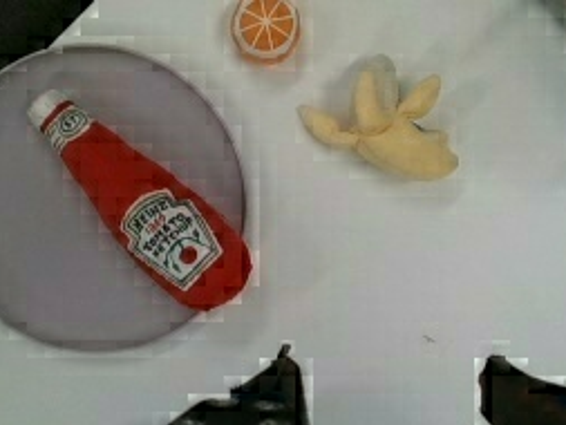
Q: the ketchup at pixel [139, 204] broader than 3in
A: no
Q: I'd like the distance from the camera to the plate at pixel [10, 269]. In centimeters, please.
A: Maybe 55.4cm.
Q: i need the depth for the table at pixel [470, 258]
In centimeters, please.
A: Its depth is about 58.2cm.
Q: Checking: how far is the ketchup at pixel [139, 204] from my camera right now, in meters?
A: Its depth is about 0.501m.
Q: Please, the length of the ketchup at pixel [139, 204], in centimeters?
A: I make the ketchup at pixel [139, 204] about 22.2cm.
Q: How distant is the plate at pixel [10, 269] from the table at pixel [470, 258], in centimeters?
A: Estimated: 37.9cm.
